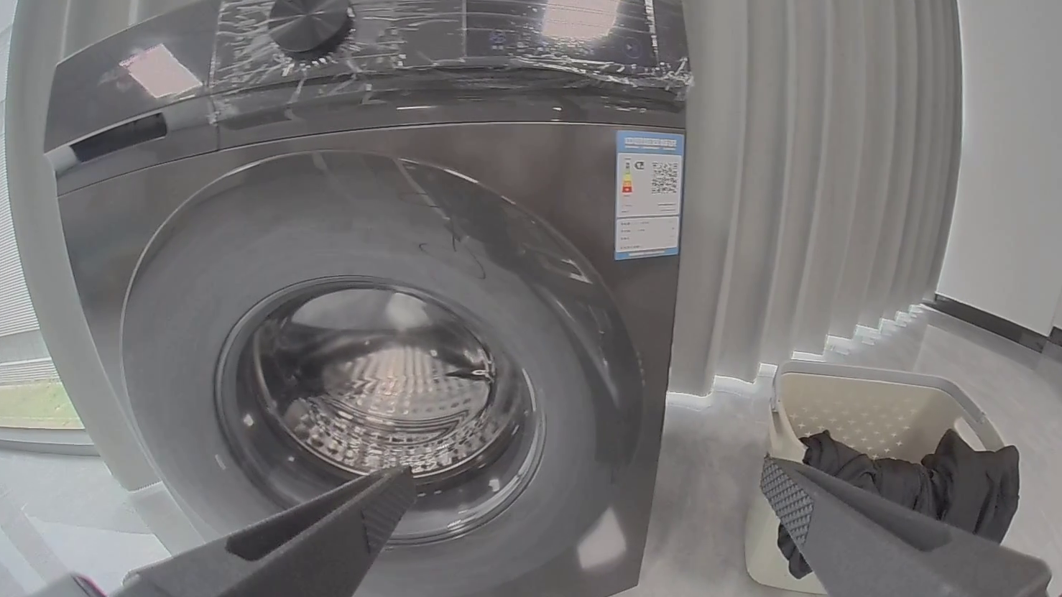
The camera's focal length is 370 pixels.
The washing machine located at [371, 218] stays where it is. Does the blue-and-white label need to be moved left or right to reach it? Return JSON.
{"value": "left"}
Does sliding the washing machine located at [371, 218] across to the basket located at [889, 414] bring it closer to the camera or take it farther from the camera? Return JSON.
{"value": "farther"}
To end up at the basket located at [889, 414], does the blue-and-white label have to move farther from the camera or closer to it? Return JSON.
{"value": "farther"}
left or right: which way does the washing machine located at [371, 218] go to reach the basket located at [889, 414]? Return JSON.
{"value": "right"}
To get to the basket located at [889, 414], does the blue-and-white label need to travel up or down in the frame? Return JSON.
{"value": "down"}
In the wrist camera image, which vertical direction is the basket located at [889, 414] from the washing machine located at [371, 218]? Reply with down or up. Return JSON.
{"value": "down"}
